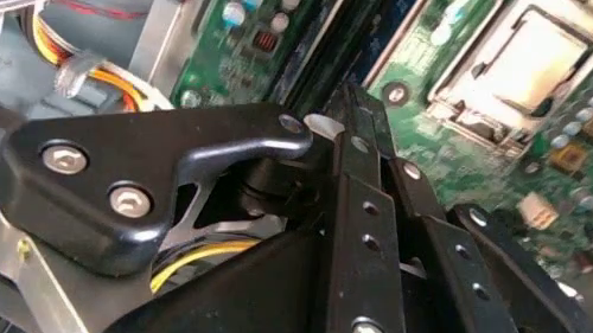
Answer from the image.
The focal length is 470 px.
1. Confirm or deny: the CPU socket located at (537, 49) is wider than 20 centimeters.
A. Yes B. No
B.
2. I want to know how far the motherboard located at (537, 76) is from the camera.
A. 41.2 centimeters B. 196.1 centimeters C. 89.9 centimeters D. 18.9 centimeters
D.
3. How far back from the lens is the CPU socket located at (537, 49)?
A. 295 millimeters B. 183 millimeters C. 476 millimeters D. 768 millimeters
B.
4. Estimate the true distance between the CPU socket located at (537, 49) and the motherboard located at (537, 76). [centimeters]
1.2 centimeters
